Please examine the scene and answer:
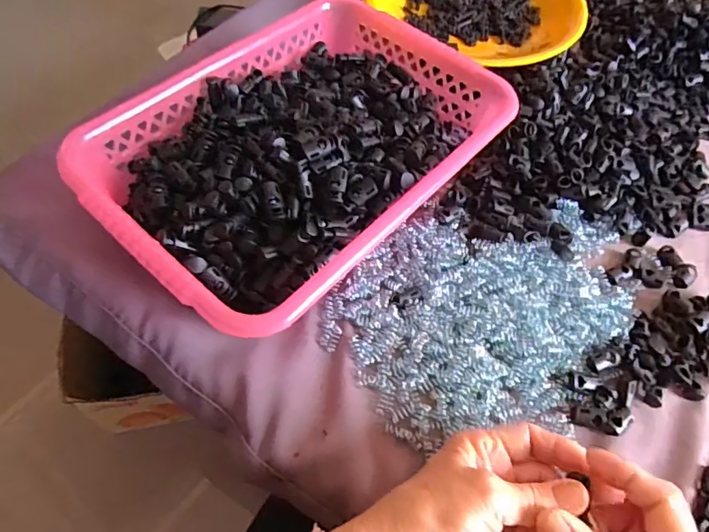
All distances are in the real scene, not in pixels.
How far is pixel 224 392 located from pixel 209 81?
24.4 cm

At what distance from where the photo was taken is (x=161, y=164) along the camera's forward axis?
1.253ft

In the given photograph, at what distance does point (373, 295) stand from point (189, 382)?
143mm

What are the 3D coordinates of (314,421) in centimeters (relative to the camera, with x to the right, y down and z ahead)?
(-2.6, 10.1, 33.7)

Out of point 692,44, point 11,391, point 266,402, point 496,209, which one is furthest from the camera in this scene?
point 11,391

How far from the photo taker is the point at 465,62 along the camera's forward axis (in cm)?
42.9

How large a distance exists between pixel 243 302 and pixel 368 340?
3.61 inches

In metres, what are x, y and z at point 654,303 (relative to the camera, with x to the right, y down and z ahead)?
(0.231, 0.028, 0.397)

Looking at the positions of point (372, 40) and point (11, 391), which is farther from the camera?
point (11, 391)

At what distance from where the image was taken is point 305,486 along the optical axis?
322mm

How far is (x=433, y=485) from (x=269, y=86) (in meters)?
0.324

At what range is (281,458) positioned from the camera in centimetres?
32.7

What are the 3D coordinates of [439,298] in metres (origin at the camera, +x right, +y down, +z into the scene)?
(0.063, 0.024, 0.380)

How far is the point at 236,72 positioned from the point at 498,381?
0.324 meters

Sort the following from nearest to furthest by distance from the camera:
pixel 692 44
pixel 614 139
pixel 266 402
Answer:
pixel 266 402, pixel 614 139, pixel 692 44

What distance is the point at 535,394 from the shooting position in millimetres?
352

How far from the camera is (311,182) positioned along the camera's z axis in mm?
350

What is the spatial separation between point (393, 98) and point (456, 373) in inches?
9.16

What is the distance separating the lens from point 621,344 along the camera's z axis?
37.0 cm

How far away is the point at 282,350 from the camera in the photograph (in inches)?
14.09

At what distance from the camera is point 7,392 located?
3.741 feet

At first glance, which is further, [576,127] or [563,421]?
[576,127]

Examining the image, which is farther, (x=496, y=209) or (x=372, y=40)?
(x=372, y=40)
